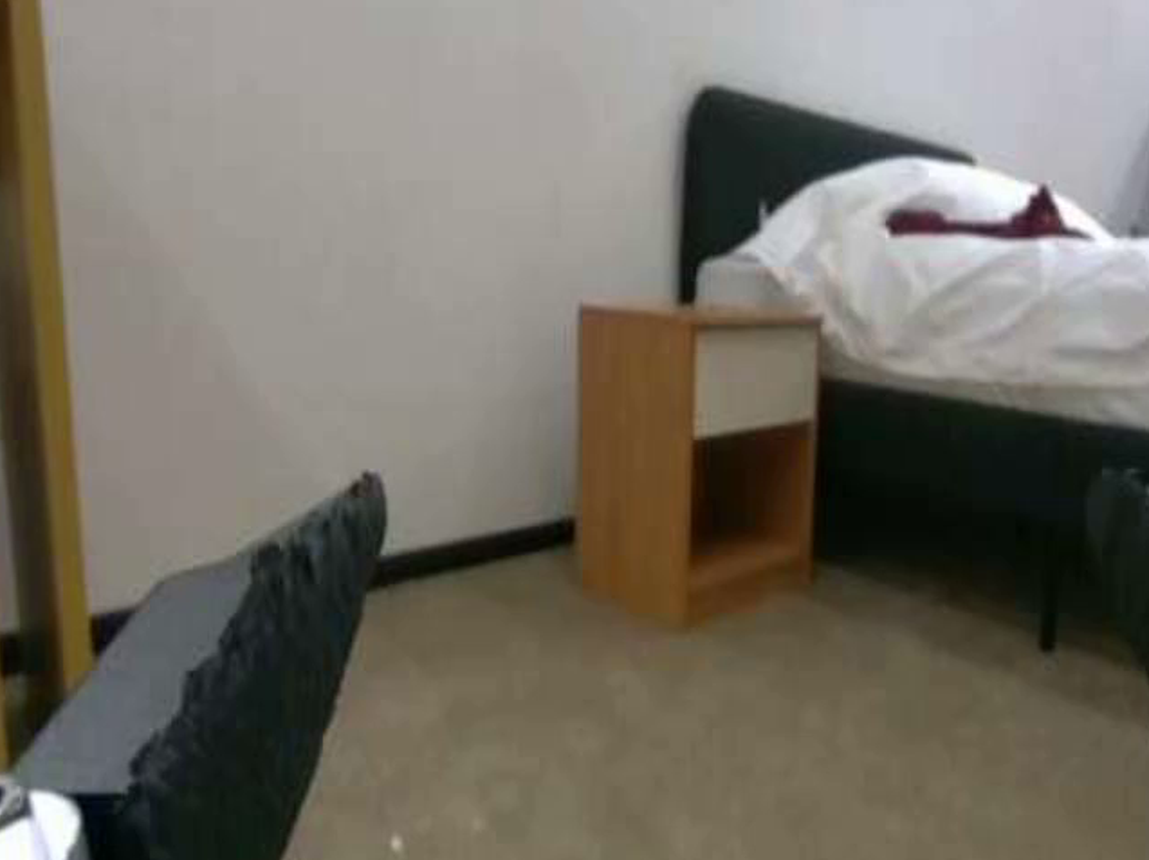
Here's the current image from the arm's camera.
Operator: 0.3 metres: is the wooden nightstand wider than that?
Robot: yep
